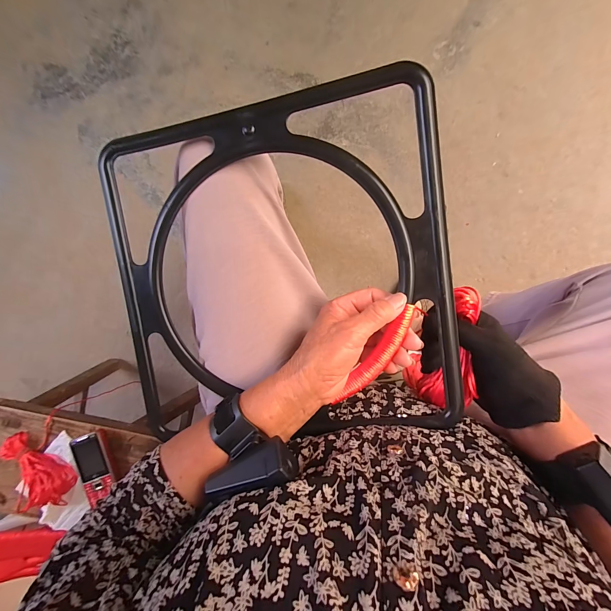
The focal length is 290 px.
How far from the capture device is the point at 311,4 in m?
0.866

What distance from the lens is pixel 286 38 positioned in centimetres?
86.9

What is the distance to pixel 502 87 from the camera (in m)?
0.820

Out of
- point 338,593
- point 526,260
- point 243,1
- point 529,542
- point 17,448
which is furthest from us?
point 243,1

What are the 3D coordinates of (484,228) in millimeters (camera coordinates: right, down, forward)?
(494, -212, 796)

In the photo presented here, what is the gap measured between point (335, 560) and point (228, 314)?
21.1cm

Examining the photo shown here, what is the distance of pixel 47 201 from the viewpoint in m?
0.927

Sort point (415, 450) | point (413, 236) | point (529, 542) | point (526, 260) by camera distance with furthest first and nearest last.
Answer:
point (526, 260) → point (413, 236) → point (415, 450) → point (529, 542)

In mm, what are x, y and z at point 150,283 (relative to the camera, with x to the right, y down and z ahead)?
(-168, -24, 312)

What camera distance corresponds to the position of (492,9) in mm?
843

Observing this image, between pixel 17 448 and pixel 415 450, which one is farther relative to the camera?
pixel 17 448

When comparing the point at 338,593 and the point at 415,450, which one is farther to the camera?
the point at 415,450

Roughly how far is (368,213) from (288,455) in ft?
2.370

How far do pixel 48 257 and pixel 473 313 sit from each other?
1219 millimetres

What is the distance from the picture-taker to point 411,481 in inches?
7.82

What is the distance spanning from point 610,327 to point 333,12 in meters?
1.075

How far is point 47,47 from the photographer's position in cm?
97.3

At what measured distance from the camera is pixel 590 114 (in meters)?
0.805

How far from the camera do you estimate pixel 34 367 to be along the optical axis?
87.1 cm

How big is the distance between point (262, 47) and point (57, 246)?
2.975 ft

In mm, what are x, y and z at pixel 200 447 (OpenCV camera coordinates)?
(-94, 126, 256)

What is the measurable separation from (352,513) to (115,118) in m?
1.216

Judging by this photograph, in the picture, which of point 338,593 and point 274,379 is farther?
point 274,379
